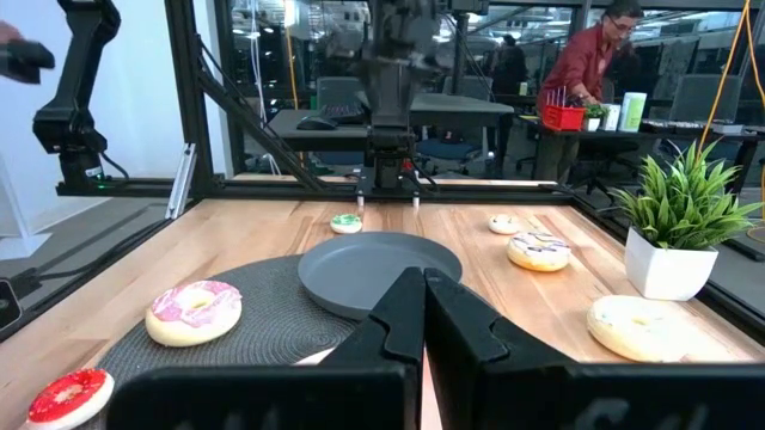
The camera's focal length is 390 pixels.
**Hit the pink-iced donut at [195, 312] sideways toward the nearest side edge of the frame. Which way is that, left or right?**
left

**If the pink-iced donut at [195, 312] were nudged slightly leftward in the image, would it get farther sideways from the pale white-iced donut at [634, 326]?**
yes

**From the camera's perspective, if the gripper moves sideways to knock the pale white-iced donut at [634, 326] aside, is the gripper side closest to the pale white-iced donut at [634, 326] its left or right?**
right

